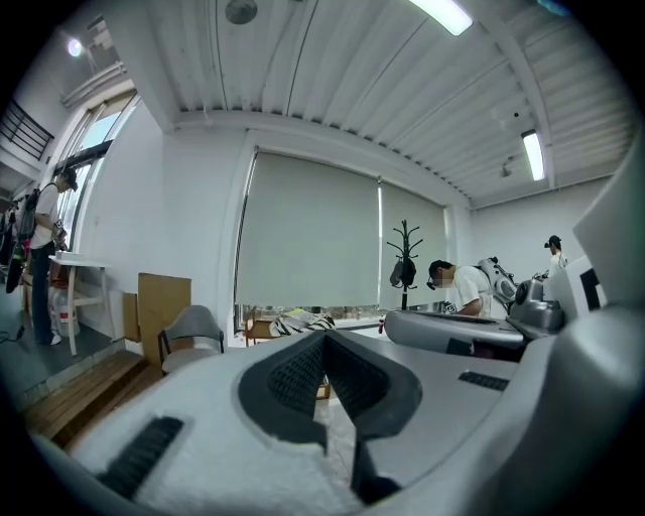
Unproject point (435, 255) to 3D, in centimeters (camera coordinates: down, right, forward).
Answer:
(-1.1, 205.4, 239.1)

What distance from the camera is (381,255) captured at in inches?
79.04

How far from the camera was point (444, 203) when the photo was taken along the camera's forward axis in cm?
250.6

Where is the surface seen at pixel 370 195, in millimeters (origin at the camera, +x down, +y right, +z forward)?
(-870, 680, 2027)

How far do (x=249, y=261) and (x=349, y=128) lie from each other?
2.04 m

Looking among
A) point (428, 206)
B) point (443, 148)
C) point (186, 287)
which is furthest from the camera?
point (428, 206)

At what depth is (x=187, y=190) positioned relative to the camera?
1180mm

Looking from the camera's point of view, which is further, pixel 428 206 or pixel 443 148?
pixel 428 206

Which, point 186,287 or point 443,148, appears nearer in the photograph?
point 186,287

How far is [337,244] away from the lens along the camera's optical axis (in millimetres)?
1825

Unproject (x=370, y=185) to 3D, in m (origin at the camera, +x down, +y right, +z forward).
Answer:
(-1.019, 0.694, 2.041)

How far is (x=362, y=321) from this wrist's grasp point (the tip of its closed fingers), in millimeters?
2121

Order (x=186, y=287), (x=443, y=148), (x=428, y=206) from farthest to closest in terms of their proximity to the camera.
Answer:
1. (x=428, y=206)
2. (x=443, y=148)
3. (x=186, y=287)

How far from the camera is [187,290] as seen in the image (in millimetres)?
1135

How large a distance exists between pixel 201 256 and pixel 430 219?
342.8 cm

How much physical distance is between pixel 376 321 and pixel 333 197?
72.34 inches

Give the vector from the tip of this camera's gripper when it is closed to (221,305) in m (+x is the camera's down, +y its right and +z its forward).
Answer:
(0.408, -0.944, 1.113)

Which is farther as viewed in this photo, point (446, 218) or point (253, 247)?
point (446, 218)

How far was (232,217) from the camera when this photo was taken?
1.31 metres

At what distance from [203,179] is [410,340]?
75.71 inches

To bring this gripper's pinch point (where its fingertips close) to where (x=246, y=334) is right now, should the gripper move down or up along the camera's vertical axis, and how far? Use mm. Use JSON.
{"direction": "down", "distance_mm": 531}

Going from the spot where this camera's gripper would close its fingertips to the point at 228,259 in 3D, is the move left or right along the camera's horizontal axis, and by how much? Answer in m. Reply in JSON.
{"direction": "left", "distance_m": 0.875}

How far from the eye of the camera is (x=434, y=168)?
207.5cm

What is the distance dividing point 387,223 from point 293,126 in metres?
1.77

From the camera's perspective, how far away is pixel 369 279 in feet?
6.34

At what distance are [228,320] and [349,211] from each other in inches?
72.85

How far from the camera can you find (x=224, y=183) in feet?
4.29
